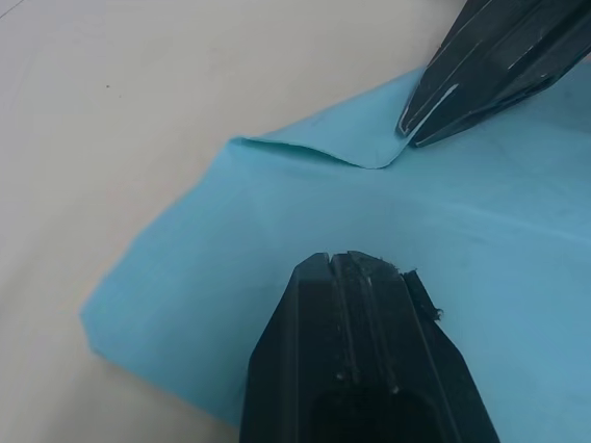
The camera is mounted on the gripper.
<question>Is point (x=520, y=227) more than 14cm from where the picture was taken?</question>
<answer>no</answer>
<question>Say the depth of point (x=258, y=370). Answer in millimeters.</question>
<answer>62mm</answer>
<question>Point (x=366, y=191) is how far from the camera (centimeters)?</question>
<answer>10.6cm</answer>
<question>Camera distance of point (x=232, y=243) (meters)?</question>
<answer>0.100m</answer>
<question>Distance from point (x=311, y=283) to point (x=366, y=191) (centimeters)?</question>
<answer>4.4cm</answer>
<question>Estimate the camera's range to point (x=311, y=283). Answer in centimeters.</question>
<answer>7.0cm</answer>
